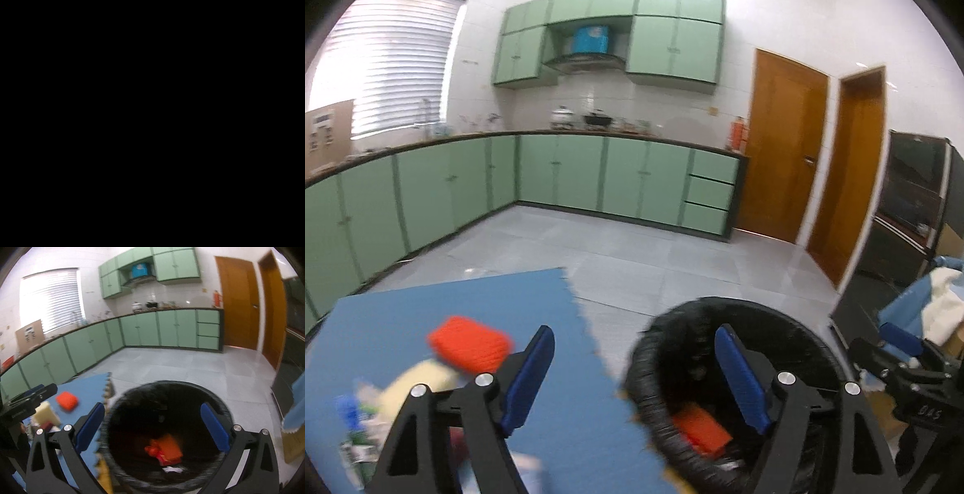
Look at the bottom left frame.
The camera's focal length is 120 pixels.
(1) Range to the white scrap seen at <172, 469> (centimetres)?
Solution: Roughly 29.5 cm.
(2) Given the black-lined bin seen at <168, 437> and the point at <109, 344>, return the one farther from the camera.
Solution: The farther one is the point at <109, 344>.
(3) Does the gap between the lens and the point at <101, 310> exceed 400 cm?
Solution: nope
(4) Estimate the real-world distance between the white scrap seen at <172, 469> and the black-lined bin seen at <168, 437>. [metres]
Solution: 0.149 m or so.
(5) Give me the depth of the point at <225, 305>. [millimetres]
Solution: The camera is 1664 mm from the point at <225, 305>.
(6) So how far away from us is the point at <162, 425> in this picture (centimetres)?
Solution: Maybe 41.8 cm.
